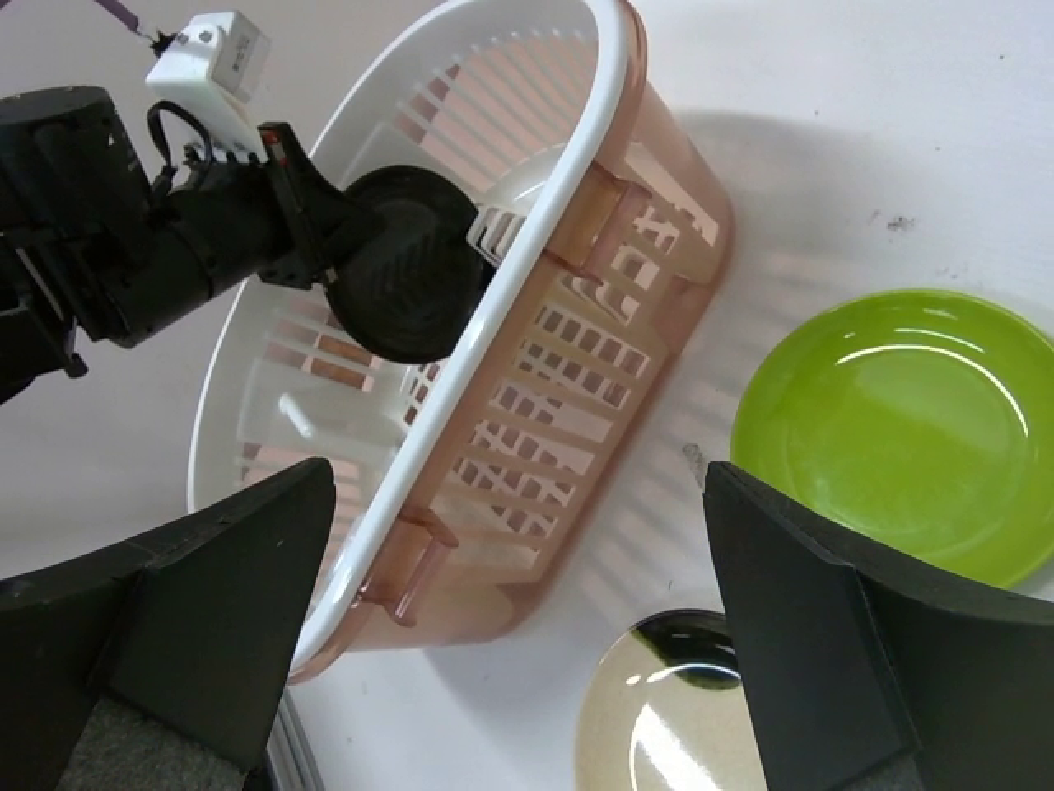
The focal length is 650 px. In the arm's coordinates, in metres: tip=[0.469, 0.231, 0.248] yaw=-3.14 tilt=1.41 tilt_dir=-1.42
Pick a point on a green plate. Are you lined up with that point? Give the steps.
Green plate: pixel (898, 412)
Spot straight below the gripper: (848, 601)
Offset right in the picture ≈ 0.041 m
Offset up in the picture ≈ 0.081 m
Picture right, in the arm's axes = (cos(yaw), sin(yaw)) = (cos(-3.14), sin(-3.14)) = (-1.000, -0.002)
Picture up, in the arm's axes = (-sin(yaw), cos(yaw)) = (0.002, -1.000)
Move = offset right * picture right + offset up * picture up = 0.041 * (-1.000, -0.002) + 0.081 * (0.002, -1.000) = (-0.041, -0.081) m
New position = tip + move = (0.469, 0.231) + (-0.041, -0.081) = (0.428, 0.150) m
Length of the move = sqrt((-0.041)^2 + (-0.081)^2) = 0.091 m
Lined up (within 0.02 m)? 0.091 >= 0.02, so no
